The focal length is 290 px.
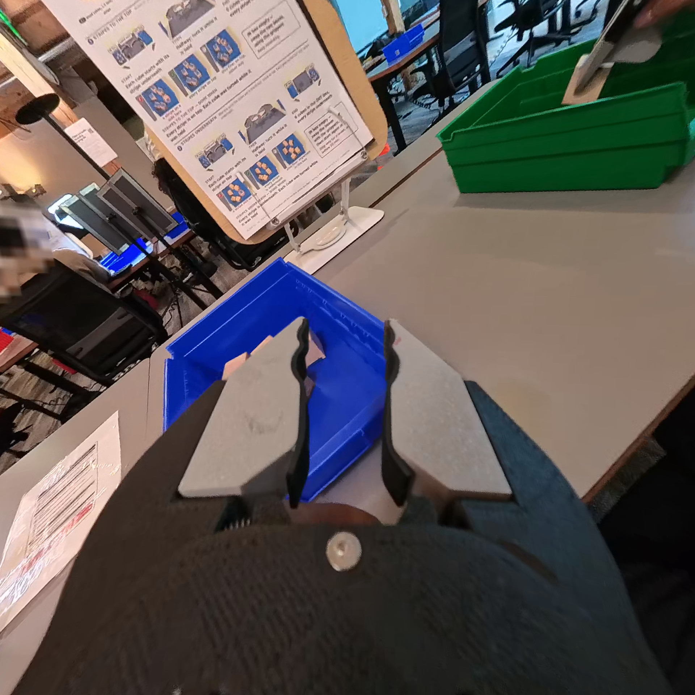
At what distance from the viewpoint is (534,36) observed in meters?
3.001

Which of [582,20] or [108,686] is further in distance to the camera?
[582,20]

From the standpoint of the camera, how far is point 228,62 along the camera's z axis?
1.383ft

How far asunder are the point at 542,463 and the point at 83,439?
79.2cm

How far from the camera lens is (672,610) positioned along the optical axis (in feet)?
0.822

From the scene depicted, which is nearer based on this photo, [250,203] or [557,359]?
[557,359]

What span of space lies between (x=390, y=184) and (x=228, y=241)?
1.467m

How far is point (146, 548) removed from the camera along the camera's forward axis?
0.053 meters

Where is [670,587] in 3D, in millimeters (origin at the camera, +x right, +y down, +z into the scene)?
(296, 220, 268)

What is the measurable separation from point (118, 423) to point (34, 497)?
0.184m

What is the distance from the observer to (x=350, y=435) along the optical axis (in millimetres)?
239

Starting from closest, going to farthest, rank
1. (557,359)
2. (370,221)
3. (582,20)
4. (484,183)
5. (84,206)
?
(557,359) → (484,183) → (370,221) → (84,206) → (582,20)

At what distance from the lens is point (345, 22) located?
481.5cm

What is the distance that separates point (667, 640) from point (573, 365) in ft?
0.759

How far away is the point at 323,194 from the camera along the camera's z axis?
0.510m

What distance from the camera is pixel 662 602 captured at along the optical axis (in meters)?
0.257

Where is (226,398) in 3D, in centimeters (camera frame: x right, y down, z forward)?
(-3.6, 1.5, 8.6)

